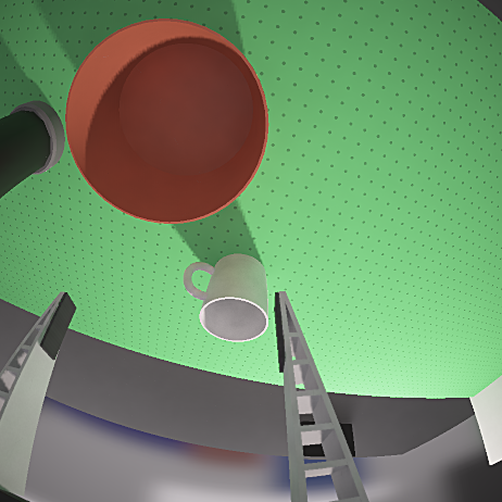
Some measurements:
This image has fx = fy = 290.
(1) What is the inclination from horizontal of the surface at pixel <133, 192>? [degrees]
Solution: Approximately 83°.
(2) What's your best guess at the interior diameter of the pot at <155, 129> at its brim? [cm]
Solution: Approximately 15.9 cm.
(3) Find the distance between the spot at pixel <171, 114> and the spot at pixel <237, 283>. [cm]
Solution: Approximately 18.5 cm.
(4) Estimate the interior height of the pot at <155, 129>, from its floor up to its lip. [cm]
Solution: Approximately 7.3 cm.
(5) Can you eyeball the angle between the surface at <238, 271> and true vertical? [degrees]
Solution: Approximately 4°.
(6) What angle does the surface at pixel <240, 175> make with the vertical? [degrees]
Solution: Approximately 7°.
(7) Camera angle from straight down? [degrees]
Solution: Approximately 37°.
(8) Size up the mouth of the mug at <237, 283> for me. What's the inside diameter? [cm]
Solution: Approximately 7.2 cm.
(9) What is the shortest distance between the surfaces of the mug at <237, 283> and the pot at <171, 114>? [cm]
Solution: Approximately 8.5 cm.
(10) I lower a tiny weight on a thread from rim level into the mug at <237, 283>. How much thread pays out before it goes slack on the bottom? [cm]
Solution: Approximately 7.7 cm.
